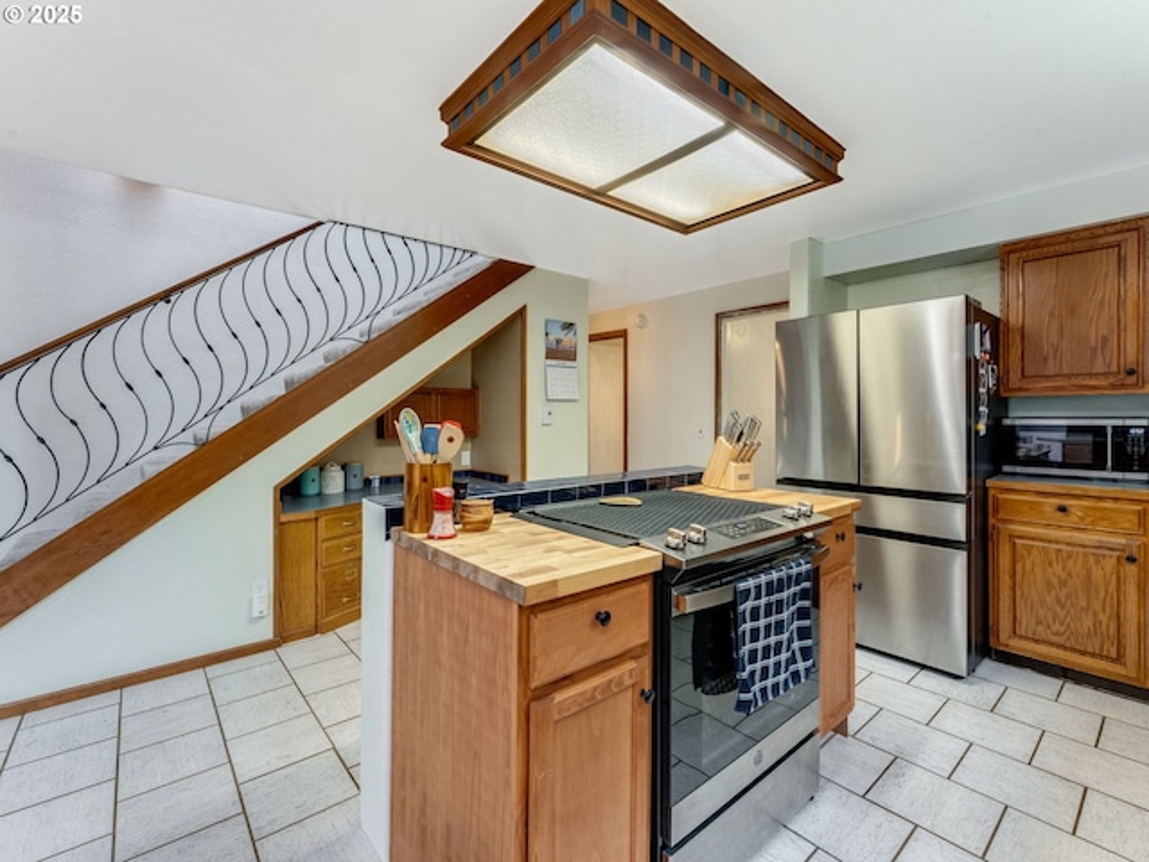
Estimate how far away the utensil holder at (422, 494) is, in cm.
141.8
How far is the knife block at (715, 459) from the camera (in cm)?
233.0
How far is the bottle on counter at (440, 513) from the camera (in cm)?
136.1
